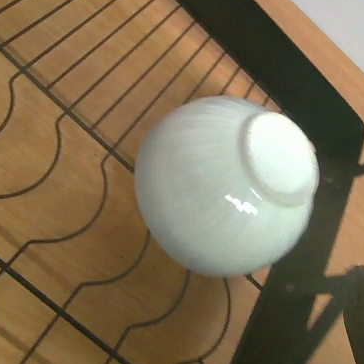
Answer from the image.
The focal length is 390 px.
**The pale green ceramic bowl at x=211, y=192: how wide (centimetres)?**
about 10.6 cm

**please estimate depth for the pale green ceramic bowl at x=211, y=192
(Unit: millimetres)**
about 205 mm

